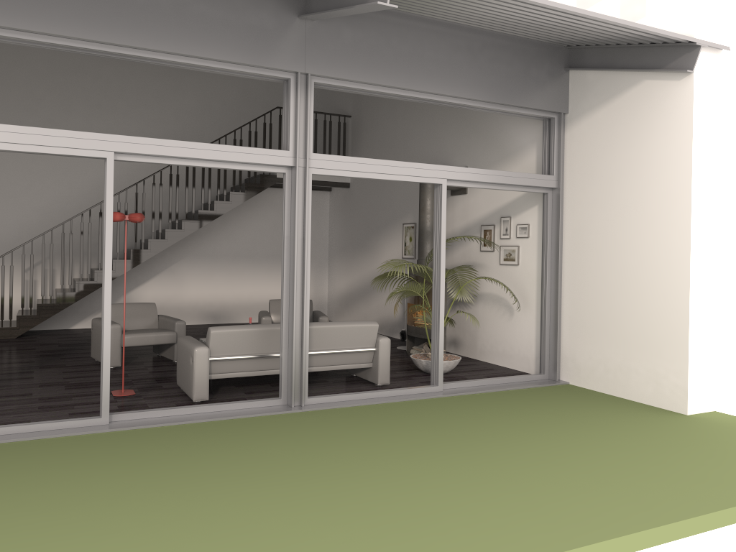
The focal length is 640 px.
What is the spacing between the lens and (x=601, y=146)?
6.83m

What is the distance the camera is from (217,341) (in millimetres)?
6033

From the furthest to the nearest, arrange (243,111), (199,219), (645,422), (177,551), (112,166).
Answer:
(243,111)
(199,219)
(645,422)
(112,166)
(177,551)

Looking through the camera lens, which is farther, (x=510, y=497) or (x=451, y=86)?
(x=451, y=86)

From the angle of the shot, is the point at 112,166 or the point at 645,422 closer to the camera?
the point at 112,166

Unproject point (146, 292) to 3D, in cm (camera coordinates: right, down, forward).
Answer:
(-406, 76, 1169)

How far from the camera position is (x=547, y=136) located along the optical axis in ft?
24.2

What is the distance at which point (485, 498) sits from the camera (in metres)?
3.79

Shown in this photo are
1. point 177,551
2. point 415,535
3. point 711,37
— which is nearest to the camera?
point 177,551

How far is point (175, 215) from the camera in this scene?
11900 millimetres

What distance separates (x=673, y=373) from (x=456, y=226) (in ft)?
12.8

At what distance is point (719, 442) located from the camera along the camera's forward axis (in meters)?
5.03

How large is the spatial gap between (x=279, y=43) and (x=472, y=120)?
3926 millimetres

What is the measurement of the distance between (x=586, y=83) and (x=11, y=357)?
25.6ft

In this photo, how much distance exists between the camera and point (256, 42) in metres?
5.60

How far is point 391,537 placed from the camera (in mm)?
3248

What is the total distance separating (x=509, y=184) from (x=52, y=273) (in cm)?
813

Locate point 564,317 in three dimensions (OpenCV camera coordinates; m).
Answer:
(2.25, 0.75, 7.28)

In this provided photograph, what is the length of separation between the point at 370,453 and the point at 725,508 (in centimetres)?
225

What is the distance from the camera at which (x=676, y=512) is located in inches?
143

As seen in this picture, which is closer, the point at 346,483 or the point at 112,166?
the point at 346,483

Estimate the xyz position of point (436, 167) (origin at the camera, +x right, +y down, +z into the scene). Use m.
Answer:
(0.70, -0.86, 6.53)

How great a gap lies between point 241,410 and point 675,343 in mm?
4067
